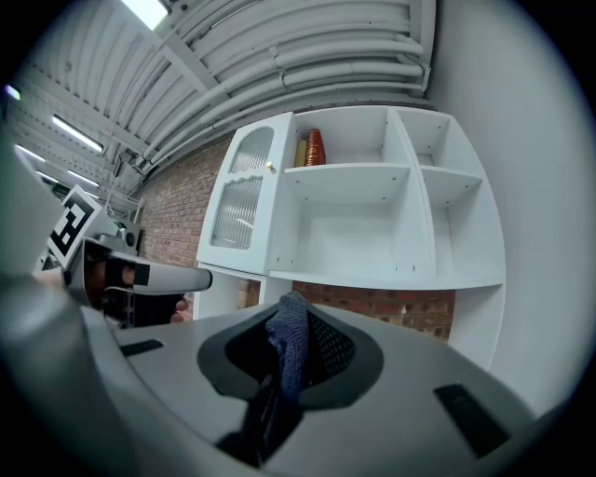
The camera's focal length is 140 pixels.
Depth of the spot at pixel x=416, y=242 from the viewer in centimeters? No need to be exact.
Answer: 31
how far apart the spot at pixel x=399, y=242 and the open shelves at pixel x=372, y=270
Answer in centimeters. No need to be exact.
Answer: 15
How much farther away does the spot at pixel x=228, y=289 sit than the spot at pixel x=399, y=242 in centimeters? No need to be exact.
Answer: 14
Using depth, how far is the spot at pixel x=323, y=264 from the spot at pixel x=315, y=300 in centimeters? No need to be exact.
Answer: 18
